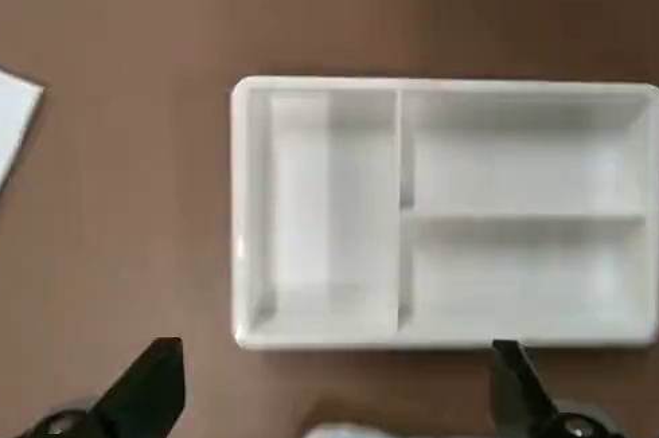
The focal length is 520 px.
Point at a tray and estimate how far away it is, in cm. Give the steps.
Position in the image: (412, 211)
Opposite edges: (449, 79), (449, 345)
Size in pixels = 345 − 79 = 266 px
Physical size ≈ 14.8 cm
Distance = focal length × physical size / size in pixels = 520 × 14.8 / 266 = 28.9 cm
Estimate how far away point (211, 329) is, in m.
0.31
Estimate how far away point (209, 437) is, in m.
0.31
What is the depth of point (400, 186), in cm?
31.0
